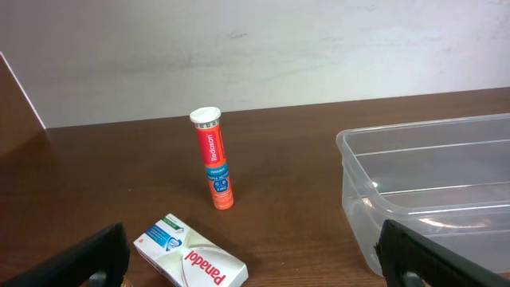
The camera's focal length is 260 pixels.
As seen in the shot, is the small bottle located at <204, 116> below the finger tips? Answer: nope
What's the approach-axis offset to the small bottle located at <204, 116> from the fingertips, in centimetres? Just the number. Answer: 19.2
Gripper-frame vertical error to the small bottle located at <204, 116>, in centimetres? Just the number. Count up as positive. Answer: -2.4
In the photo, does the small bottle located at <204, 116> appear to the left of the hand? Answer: yep
